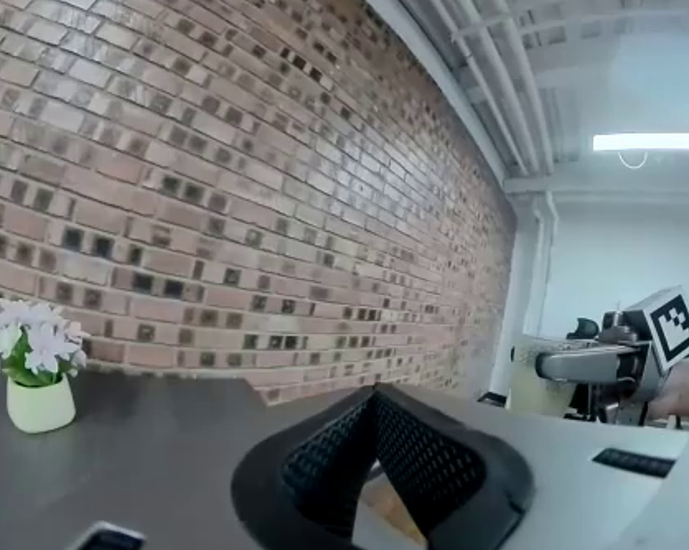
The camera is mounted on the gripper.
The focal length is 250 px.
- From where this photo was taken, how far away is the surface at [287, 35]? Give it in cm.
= 61.6
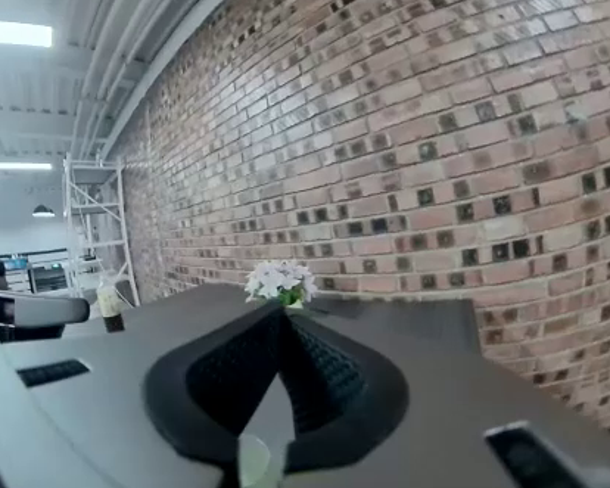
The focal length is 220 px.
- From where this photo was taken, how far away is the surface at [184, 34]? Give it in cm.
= 93.9
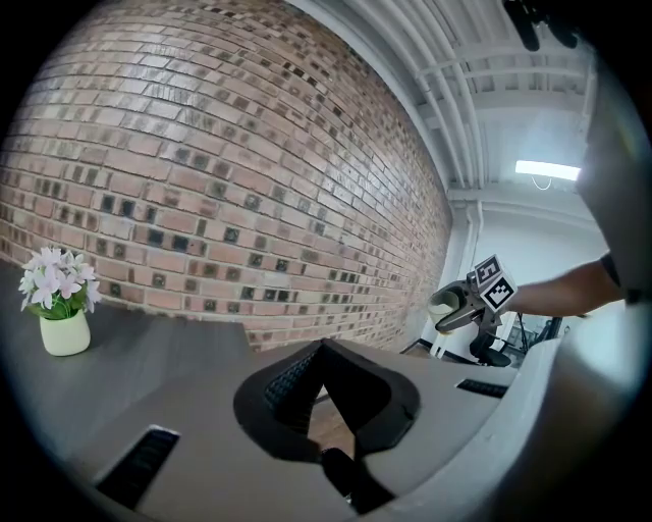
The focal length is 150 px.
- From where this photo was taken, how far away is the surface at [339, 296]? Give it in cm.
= 78.0
